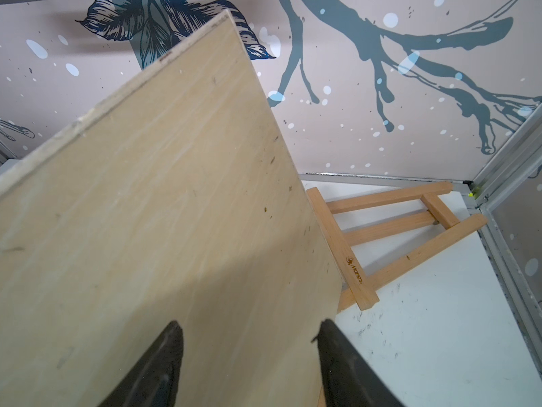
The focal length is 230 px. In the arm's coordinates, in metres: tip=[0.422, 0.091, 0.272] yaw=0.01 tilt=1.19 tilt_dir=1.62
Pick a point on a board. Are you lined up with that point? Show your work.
Board: at (151, 221)
Where the gripper would land if lowered straight down: (263, 363)
Offset right in the image ≈ -0.039 m
Offset up in the image ≈ 0.032 m
Image right, in the arm's axes = (cos(yaw), sin(yaw)) = (cos(0.01), sin(0.01)) = (1.000, 0.010)
Image up, in the arm's axes = (-sin(yaw), cos(yaw)) = (-0.010, 1.000)
Move = offset right × image right + offset up × image up = -0.039 × (1.000, 0.010) + 0.032 × (-0.010, 1.000) = (-0.039, 0.032) m
New position = tip + move = (0.422, 0.091) + (-0.039, 0.032) = (0.383, 0.123) m
Distance to move = √((-0.039)² + 0.032²) = 0.050 m
Lined up (within 0.02 m)? 0.050 ≥ 0.02, so no
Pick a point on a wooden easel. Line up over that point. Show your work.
Wooden easel: at (364, 286)
Where the gripper would land if lowered straight down: (263, 363)
Offset right in the image ≈ 0.127 m
Offset up in the image ≈ 0.096 m
Image right, in the arm's axes = (cos(yaw), sin(yaw)) = (cos(0.01), sin(0.01)) = (1.000, 0.010)
Image up, in the arm's axes = (-sin(yaw), cos(yaw)) = (-0.010, 1.000)
Move = offset right × image right + offset up × image up = 0.127 × (1.000, 0.010) + 0.096 × (-0.010, 1.000) = (0.126, 0.097) m
New position = tip + move = (0.422, 0.091) + (0.126, 0.097) = (0.548, 0.188) m
Distance to move = √(0.126² + 0.097²) = 0.159 m
Lined up before the move (within 0.02 m)? 0.159 ≥ 0.02, so no
